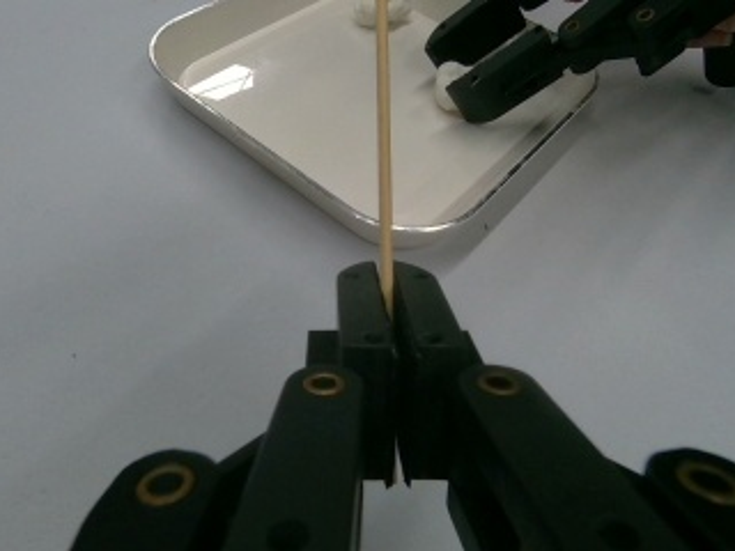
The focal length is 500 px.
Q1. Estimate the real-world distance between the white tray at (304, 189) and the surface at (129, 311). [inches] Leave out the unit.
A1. 2.7

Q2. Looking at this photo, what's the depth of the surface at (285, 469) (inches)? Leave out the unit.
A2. 2.1

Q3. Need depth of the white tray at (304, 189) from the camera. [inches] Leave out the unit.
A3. 6.8

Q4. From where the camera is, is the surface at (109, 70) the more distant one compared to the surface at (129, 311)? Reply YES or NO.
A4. YES

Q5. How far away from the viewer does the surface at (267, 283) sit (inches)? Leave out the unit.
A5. 6.3

